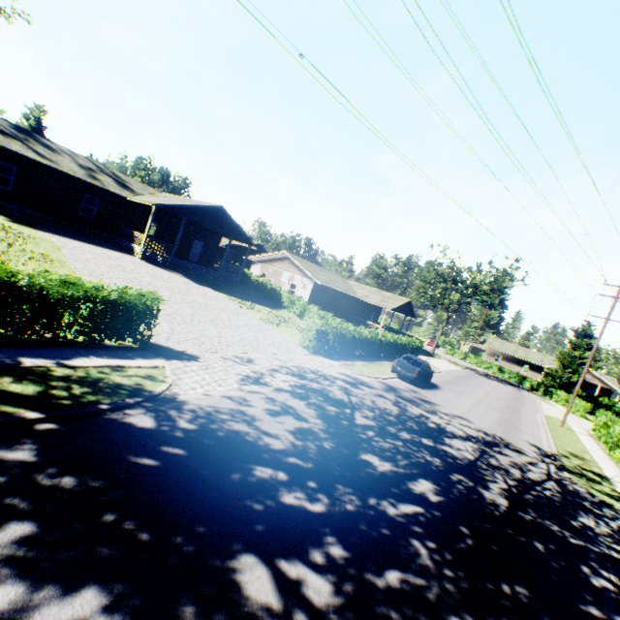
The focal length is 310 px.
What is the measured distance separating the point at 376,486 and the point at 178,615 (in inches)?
193

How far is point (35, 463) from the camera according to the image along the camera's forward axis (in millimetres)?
4664

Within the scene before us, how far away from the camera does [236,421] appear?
25.8ft

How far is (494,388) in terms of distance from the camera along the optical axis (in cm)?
3422

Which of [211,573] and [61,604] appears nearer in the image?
[61,604]

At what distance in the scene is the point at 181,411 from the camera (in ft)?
24.4

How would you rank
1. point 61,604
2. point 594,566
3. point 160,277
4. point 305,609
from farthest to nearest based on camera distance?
point 160,277 > point 594,566 > point 305,609 > point 61,604

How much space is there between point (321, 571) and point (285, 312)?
26577 mm

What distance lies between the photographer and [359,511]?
6.14 meters

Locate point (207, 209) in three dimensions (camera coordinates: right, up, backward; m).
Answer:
(-8.86, 8.69, -26.86)

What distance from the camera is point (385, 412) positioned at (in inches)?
504

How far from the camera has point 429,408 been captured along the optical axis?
1600 centimetres

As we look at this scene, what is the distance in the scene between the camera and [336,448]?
329 inches

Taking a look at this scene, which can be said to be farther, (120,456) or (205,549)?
(120,456)

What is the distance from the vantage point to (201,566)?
4012mm

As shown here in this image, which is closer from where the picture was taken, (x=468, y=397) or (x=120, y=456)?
(x=120, y=456)

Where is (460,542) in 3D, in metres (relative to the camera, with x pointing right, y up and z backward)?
(3.06, -4.72, -6.30)

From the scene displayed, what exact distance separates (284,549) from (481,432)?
13678 millimetres

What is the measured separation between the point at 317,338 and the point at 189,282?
461 inches

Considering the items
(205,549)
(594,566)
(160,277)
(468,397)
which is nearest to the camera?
(205,549)

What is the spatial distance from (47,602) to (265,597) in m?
2.33

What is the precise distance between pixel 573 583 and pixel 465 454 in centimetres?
501

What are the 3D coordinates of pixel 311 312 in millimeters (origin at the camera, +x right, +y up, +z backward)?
(144, -240, -30656)
